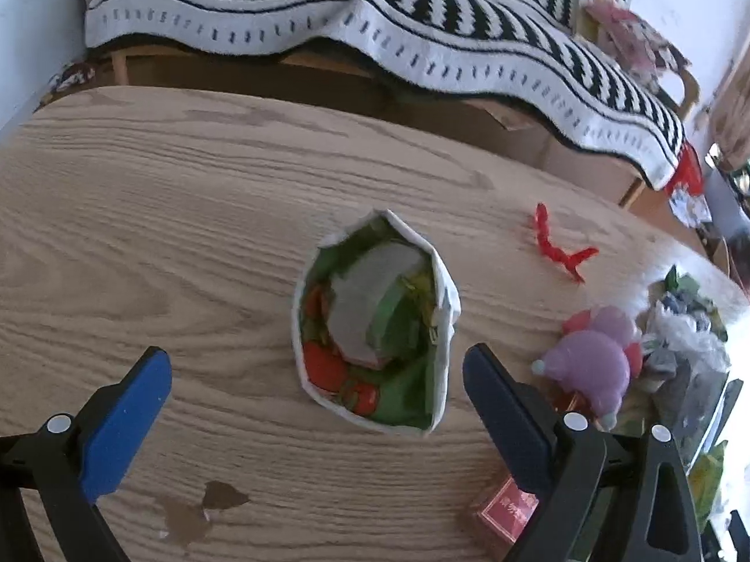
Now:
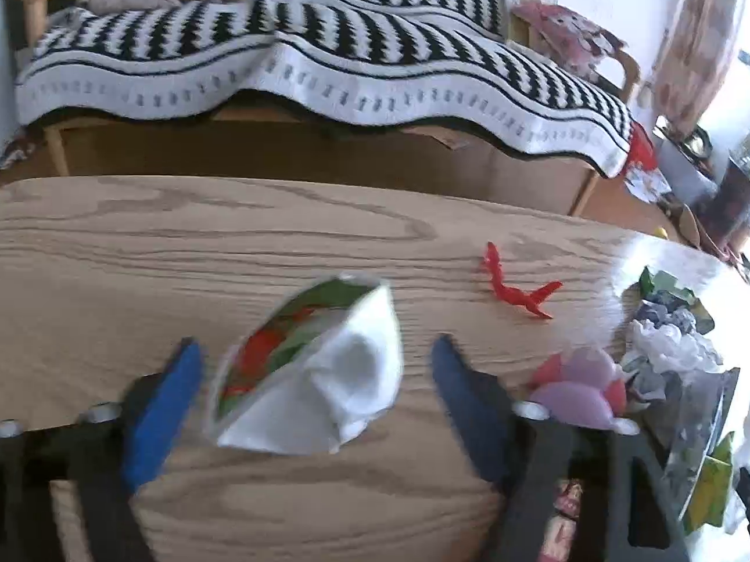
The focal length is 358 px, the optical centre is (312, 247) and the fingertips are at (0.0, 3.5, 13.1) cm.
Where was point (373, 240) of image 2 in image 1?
[439, 180]
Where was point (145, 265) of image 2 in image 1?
[232, 167]
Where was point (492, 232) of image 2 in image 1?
[544, 198]
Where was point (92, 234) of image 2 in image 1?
[179, 137]
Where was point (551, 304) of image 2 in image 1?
[586, 269]
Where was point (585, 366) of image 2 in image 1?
[610, 322]
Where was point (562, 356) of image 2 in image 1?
[591, 312]
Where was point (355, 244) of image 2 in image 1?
[423, 180]
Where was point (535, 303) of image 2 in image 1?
[573, 264]
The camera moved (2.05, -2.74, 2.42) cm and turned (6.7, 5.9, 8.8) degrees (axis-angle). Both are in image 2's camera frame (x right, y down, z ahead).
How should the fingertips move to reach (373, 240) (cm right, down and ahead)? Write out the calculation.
Match in image 1: (439, 180)
Lens distortion: too large to triangulate
Estimated depth ~ 24.6 cm
Right of the camera = (x - centre x) * depth / focal length = (373 - 312) * 24.6 / 358 = 4.2 cm
Down from the camera = (y - centre y) * depth / focal length = (240 - 247) * 24.6 / 358 = -0.5 cm
Offset = (right, down, depth) - fingertips = (4.2, -0.5, 24.6) - (0.0, 3.5, 13.1) = (4.2, -4.0, 11.5) cm
Would the fingertips close on that exact spot? no
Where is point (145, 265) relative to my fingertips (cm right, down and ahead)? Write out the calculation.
Match in image 1: (232, 167)
Lens distortion: too large to triangulate
Estimated depth ~ 20.8 cm
Right of the camera ~ -10.5 cm
Down from the camera ~ 1.1 cm
Offset = (right, down, depth) - fingertips = (-10.5, 1.1, 20.8) - (0.0, 3.5, 13.1) = (-10.5, -2.4, 7.7) cm
Would the fingertips close on that exact spot? no
